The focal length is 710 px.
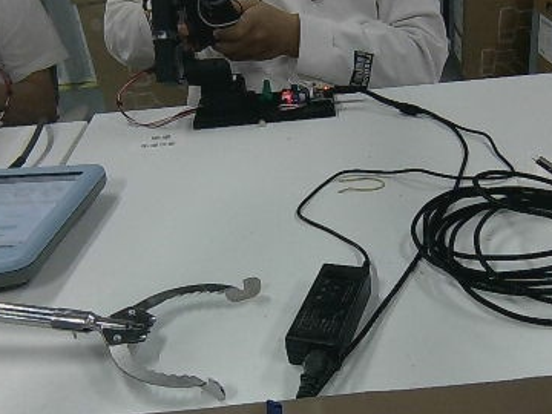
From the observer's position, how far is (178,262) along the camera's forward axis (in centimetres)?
73.0

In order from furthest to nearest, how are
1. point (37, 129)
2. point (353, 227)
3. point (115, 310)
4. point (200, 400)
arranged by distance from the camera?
point (37, 129) > point (353, 227) > point (115, 310) > point (200, 400)

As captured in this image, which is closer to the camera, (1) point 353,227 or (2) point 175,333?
(2) point 175,333

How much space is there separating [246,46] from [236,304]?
0.58 m

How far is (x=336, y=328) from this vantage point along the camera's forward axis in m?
0.56

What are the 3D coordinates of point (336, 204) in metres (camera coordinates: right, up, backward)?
(0.067, 0.003, -0.791)

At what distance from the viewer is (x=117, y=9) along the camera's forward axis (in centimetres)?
136.7

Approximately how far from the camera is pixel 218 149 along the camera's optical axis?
3.100 ft

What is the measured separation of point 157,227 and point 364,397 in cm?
41.2

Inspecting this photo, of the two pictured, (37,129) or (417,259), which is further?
(37,129)

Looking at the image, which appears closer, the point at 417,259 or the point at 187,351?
the point at 187,351

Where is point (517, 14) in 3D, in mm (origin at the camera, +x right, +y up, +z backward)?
(926, 739, -2728)

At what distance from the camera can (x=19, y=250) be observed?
0.72 m

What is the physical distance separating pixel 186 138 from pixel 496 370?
1.884 feet

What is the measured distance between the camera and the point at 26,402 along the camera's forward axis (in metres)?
0.59

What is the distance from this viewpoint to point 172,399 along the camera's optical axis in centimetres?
56.3

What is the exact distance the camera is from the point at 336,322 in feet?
1.88

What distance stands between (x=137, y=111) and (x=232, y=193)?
0.31 metres

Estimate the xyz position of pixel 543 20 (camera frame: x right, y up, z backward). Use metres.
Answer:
(0.966, 0.675, -2.558)

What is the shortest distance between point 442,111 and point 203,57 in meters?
0.36

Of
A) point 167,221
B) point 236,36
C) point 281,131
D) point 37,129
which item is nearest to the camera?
point 167,221

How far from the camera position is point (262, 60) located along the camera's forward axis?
3.917 ft

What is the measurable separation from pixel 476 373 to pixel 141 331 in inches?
11.09
